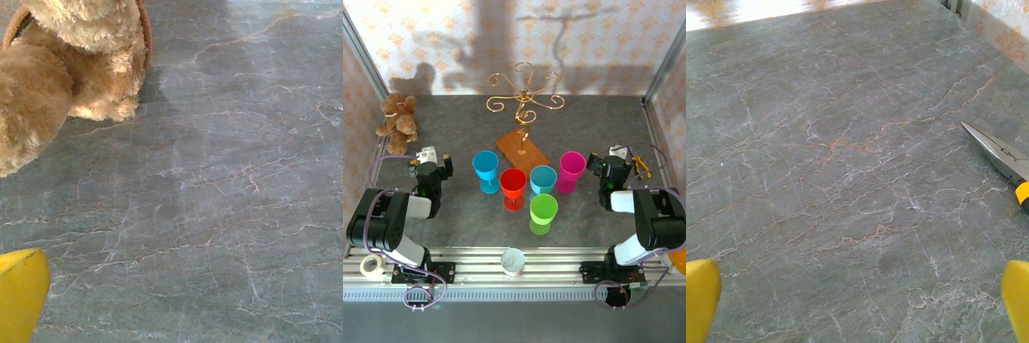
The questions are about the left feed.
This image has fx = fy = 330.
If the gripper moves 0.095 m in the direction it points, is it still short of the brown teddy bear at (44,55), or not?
yes
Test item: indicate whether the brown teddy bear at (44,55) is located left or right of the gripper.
I'm going with left.
